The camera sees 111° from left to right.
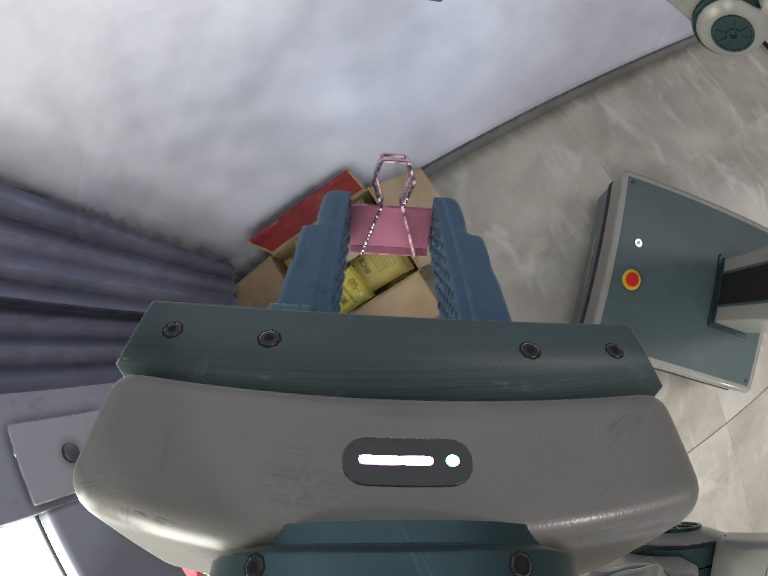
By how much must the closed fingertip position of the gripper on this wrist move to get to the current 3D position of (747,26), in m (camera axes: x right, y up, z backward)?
(0.388, 0.251, -0.066)

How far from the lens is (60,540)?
0.302ft

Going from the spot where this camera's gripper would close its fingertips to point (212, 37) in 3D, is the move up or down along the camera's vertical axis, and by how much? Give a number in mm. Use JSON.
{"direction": "up", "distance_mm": 297}

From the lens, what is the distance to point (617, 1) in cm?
65.5

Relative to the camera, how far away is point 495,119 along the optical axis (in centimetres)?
102.7

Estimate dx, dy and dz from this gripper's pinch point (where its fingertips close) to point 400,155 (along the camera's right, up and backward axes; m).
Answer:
(0.004, 0.025, 0.002)

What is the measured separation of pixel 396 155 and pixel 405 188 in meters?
0.014

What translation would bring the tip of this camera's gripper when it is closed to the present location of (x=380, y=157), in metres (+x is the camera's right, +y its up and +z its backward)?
(-0.004, 0.024, 0.002)

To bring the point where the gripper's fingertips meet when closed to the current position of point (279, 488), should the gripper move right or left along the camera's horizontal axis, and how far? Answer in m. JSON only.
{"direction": "left", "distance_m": 0.017}

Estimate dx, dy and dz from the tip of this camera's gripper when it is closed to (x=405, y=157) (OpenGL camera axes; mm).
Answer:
(6, 24, 2)

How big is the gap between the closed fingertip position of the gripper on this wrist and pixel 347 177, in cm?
80.3

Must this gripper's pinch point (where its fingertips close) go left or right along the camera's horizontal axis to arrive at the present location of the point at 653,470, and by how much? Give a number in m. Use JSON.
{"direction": "right", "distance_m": 0.043}

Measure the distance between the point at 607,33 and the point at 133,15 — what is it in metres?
1.063

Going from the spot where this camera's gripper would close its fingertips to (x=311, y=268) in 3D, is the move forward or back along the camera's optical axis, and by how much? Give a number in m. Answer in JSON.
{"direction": "back", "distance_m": 0.051}

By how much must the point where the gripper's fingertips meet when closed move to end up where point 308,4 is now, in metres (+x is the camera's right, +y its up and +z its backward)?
(-0.105, 0.355, -0.275)

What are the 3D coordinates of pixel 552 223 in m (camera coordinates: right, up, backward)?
(0.496, 0.190, -1.084)

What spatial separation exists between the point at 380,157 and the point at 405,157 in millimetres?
10

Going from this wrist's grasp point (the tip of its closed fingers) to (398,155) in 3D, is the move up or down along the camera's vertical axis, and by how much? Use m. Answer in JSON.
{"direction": "up", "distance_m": 0.025}

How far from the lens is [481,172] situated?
3.757 feet

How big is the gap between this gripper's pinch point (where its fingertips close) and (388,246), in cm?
1.3
